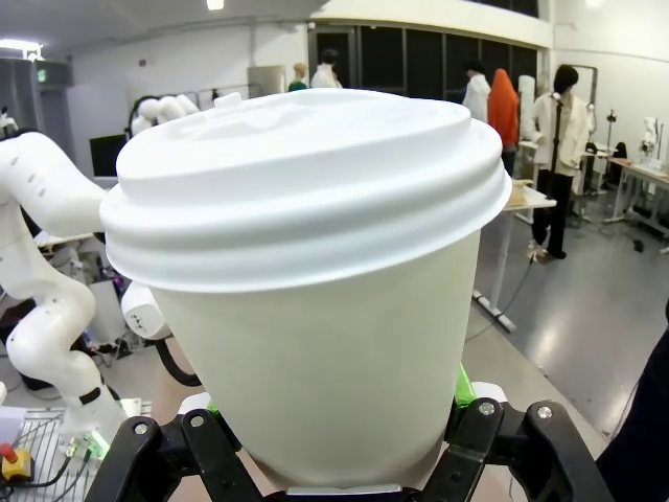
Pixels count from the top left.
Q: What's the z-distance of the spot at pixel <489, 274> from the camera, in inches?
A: 111 inches.
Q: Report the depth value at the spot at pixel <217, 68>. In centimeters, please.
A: 497 centimeters.
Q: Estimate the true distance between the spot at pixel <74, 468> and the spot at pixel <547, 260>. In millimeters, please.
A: 3492 millimeters.
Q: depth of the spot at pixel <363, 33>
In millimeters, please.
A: 5140 millimeters.
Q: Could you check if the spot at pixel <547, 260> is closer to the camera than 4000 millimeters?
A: Yes.
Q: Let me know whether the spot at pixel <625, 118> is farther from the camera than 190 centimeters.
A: Yes.
